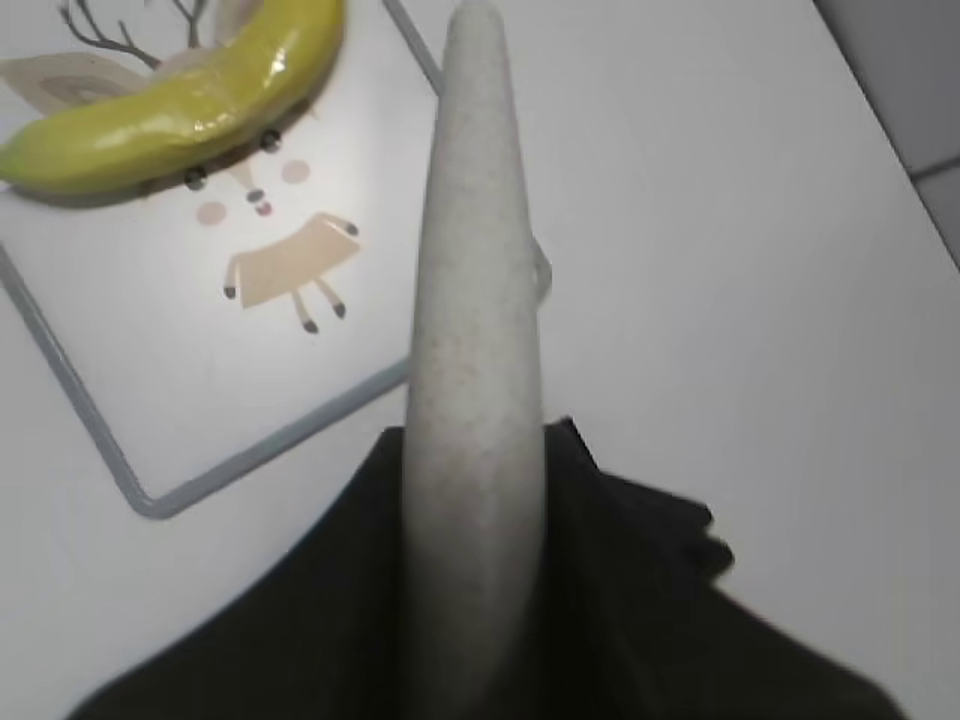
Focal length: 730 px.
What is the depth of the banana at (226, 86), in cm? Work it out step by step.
Real span ~ 15.1 cm
Edge pixels: (29, 189), (342, 26)
Span in pixels = sqrt((342 - 29)**2 + (189 - 26)**2) = 353 px
Distance from the camera = focal length * real span / span in pixels = 730 * 15.1 / 353 = 31.2 cm
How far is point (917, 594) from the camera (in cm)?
39.8
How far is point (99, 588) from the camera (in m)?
0.328
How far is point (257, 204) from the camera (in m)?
0.345
